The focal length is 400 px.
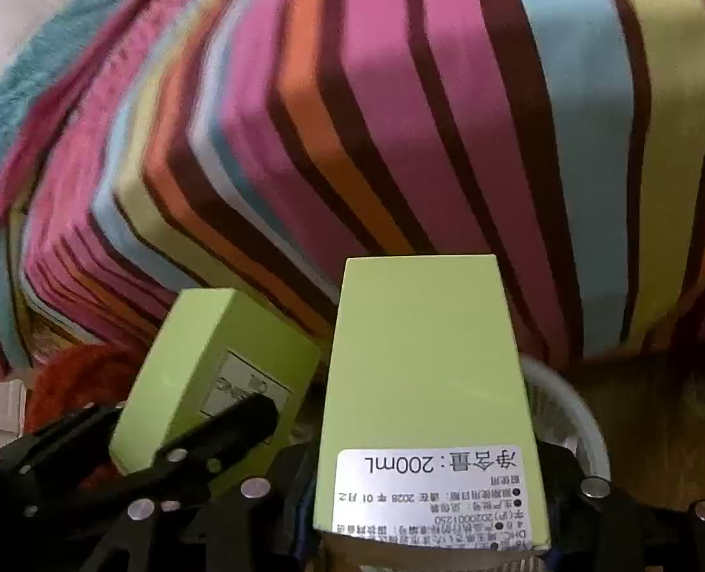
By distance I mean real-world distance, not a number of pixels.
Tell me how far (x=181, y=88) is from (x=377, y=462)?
219mm

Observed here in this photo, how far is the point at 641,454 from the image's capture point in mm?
376

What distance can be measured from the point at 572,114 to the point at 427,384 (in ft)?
0.347

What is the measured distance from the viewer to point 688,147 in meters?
0.107

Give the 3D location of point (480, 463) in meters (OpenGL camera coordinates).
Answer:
(0.025, -0.036, -0.071)

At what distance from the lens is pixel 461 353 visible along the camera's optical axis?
0.093 meters

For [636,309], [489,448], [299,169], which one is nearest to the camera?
[489,448]

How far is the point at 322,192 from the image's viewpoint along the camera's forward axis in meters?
0.175

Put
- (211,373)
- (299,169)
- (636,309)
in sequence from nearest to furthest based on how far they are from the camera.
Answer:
(211,373) → (299,169) → (636,309)

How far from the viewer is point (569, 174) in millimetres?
138

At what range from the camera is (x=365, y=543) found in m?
0.068

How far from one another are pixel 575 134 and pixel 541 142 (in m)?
0.014

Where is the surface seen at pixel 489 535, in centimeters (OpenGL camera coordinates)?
(2.4, -4.6, -6.0)

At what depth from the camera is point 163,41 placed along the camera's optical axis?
10.80 inches

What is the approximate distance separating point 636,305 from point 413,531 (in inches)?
9.02

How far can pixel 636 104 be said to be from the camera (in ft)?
0.333

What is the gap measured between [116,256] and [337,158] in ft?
0.624

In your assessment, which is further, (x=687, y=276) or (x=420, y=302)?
(x=687, y=276)

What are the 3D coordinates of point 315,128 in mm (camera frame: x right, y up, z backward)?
(-17, 63, -150)

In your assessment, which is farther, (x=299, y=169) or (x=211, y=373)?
(x=299, y=169)

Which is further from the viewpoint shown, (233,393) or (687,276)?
(687,276)

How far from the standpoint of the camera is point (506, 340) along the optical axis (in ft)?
0.306

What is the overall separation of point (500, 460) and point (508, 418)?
0.010 m
